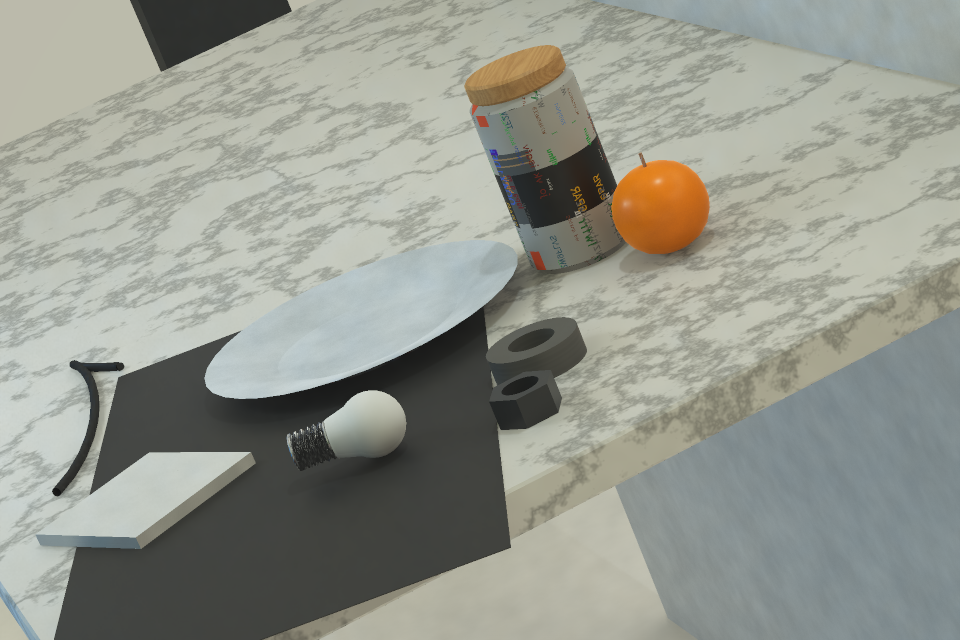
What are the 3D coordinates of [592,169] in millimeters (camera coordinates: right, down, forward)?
(78, -104, 2043)

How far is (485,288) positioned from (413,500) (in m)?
0.316

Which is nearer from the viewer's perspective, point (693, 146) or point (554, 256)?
point (554, 256)

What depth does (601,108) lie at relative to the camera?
2424 millimetres

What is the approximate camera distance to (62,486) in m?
2.033

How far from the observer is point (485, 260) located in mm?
2112

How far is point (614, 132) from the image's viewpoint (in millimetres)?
2344

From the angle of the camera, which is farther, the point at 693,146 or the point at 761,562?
the point at 761,562

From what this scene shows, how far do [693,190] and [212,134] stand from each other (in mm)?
967

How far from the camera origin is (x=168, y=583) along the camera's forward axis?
1797 mm

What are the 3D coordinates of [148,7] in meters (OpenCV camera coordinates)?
(-0.454, -0.428, 4.041)

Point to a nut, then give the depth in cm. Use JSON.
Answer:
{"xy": [525, 400], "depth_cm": 180.8}

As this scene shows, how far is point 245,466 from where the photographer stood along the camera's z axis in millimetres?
1933

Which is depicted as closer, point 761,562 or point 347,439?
point 347,439

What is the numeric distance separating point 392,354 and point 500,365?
0.140m

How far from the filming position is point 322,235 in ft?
7.832

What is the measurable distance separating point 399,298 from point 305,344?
0.252 ft

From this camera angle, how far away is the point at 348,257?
7.550ft
